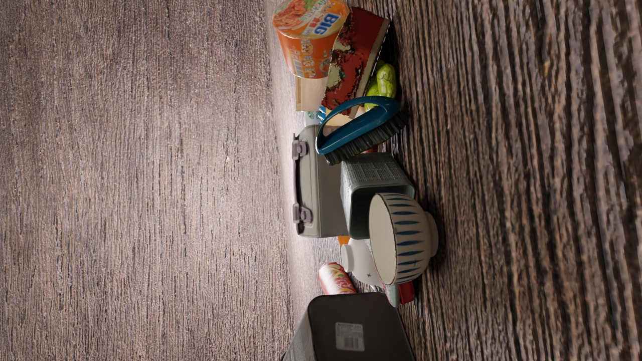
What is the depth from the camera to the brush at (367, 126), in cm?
64.8
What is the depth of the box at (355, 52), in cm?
71.2
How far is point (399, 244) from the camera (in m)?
0.55
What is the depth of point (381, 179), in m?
0.63
